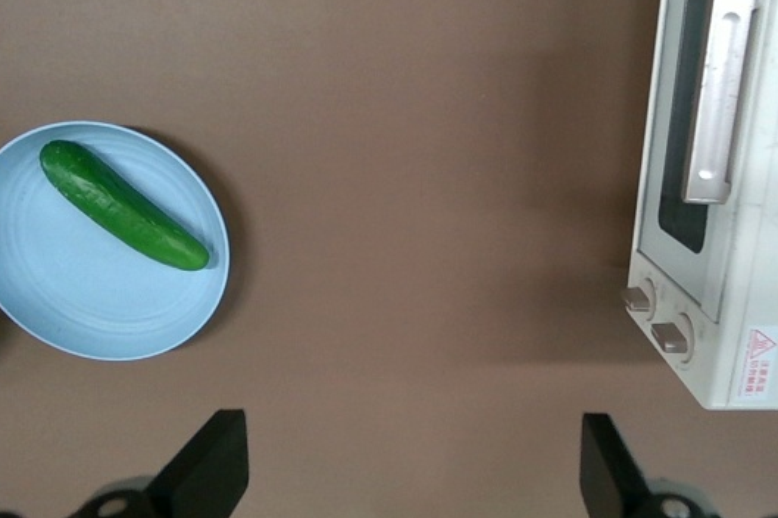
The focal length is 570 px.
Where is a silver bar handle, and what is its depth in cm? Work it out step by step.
Location: (734, 0)
Endpoints: (697, 89), (738, 95)
Size in the image = sqrt((738 - 697)**2 + (95 - 89)**2) = 41 px
Real size ~ 2.5 cm
Depth = focal length * real size / size in the image = 570 * 2.5 / 41 = 34.8 cm
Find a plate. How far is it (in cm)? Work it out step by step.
Location: (96, 299)
Endpoints: (106, 124), (106, 359)
Size in the image = 359 - 124 = 235 px
Real size ~ 22.3 cm
Depth = focal length * real size / size in the image = 570 * 22.3 / 235 = 54.1 cm
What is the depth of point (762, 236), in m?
0.349
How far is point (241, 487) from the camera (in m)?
0.134
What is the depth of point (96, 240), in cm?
52.1
